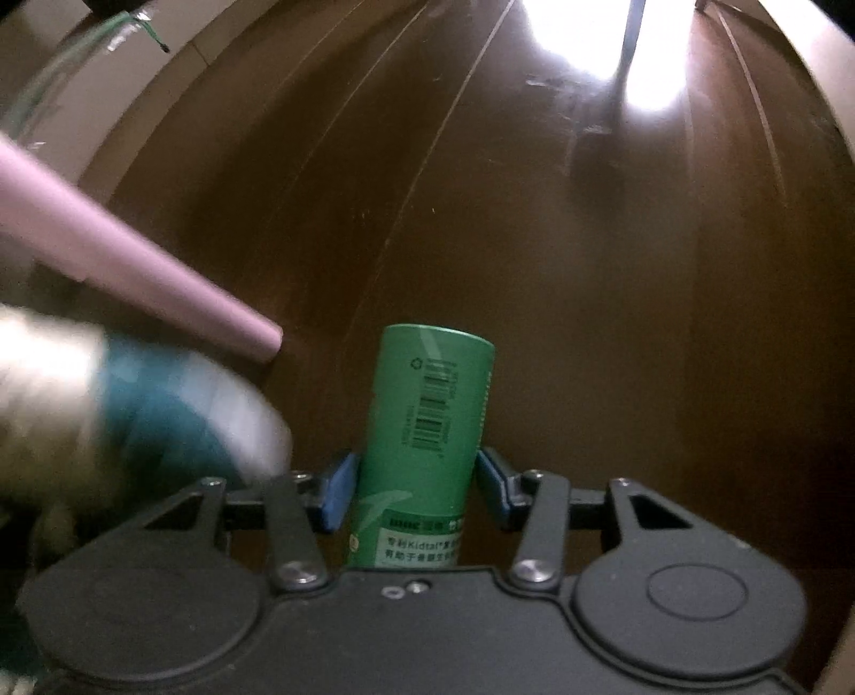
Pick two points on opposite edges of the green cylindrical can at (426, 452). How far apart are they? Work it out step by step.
True size ~ 3.7 cm
Endpoints: (365, 442), (475, 461)
Apparent size = sqrt((475 - 365)**2 + (461 - 442)**2) = 112 px
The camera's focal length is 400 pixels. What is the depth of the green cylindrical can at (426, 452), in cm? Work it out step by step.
Distance from the camera = focal length * true size / apparent size = 400 * 3.7 / 112 = 13.2 cm
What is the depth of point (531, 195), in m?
0.357
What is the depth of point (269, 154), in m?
0.427
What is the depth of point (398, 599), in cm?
5.3
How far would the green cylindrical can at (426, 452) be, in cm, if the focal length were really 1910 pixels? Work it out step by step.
Distance from the camera = focal length * true size / apparent size = 1910 * 3.7 / 112 = 63.1 cm
